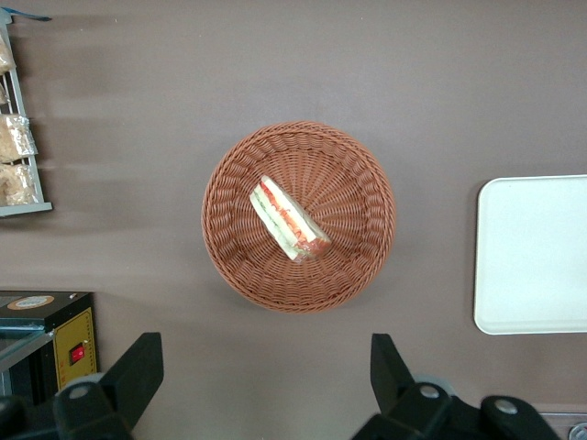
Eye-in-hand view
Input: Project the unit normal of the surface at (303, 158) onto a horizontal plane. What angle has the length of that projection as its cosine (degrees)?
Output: 88 degrees
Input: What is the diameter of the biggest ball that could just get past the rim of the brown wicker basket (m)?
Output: 0.273 meters
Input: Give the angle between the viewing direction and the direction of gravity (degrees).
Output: 8 degrees
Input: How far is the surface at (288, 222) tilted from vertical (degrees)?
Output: 50 degrees
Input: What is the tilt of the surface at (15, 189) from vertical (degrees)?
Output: 83 degrees
